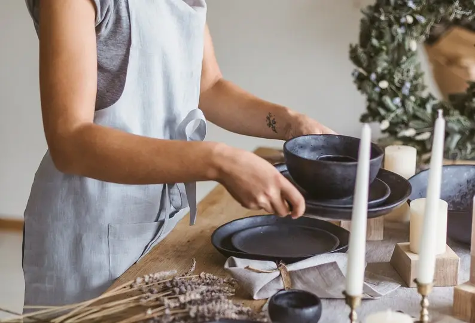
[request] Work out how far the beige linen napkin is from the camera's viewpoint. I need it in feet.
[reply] about 5.6 feet
